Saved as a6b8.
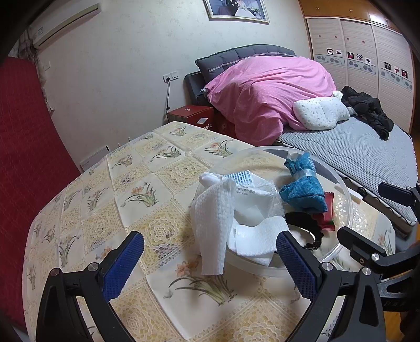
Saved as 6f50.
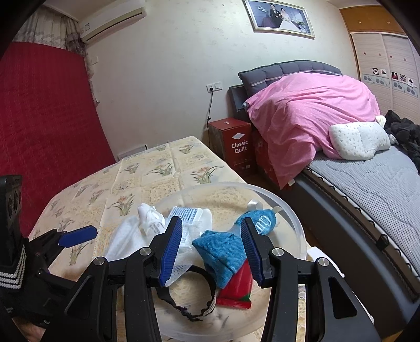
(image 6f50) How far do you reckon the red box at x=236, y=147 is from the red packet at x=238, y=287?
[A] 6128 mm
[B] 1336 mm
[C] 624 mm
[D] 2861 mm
B
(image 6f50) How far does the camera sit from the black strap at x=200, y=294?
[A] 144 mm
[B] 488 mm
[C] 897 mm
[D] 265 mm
A
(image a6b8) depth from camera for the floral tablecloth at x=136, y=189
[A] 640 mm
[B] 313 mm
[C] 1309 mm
B
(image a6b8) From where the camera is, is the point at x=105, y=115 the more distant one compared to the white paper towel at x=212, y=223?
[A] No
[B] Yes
B
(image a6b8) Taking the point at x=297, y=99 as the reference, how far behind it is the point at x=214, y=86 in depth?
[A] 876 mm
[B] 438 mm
B
